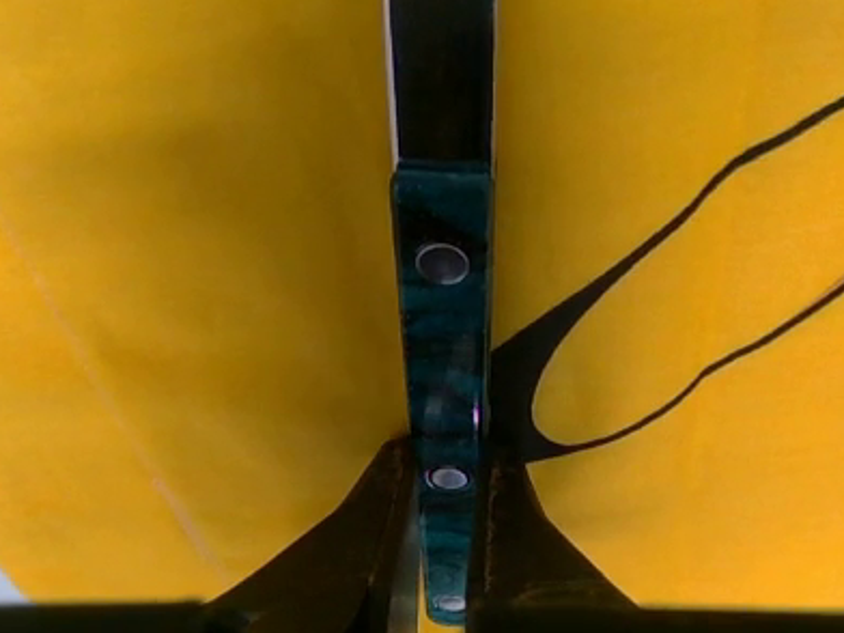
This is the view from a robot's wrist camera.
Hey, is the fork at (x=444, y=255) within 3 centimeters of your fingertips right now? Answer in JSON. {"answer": false}
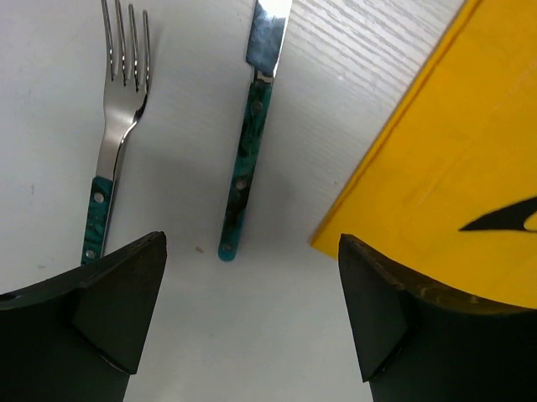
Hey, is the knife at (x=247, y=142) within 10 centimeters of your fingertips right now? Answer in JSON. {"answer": true}
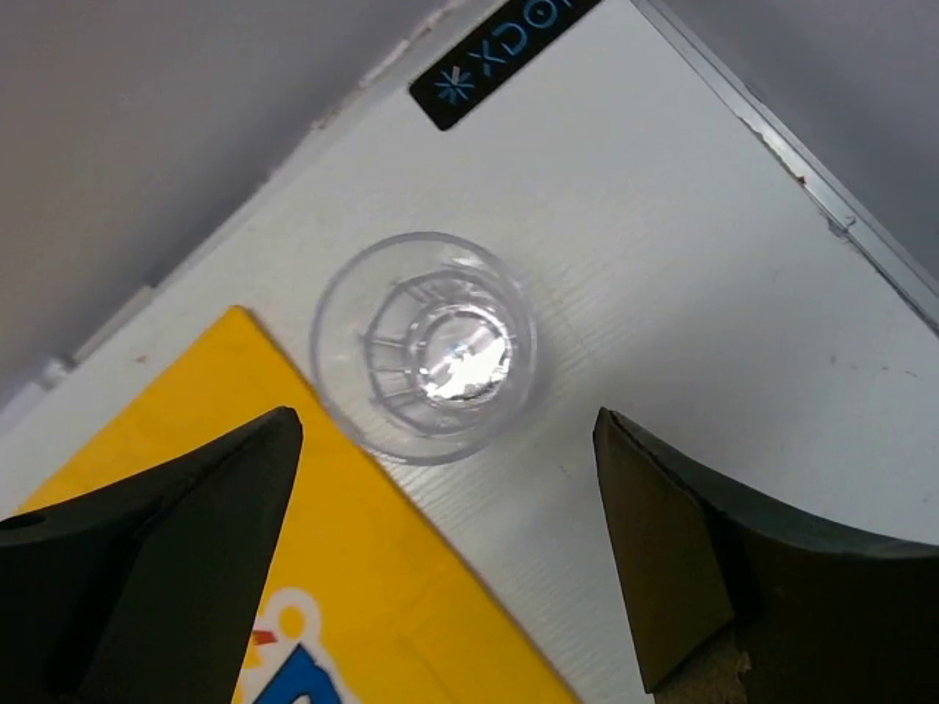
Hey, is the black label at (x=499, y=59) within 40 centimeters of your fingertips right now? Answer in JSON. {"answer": true}
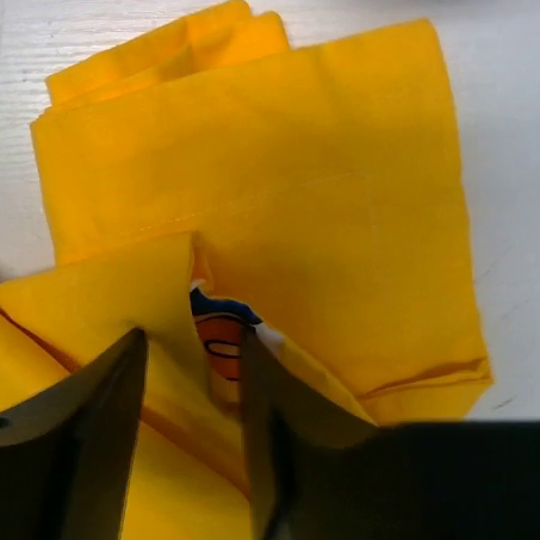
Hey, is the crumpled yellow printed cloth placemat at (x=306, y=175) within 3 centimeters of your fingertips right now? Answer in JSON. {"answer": false}
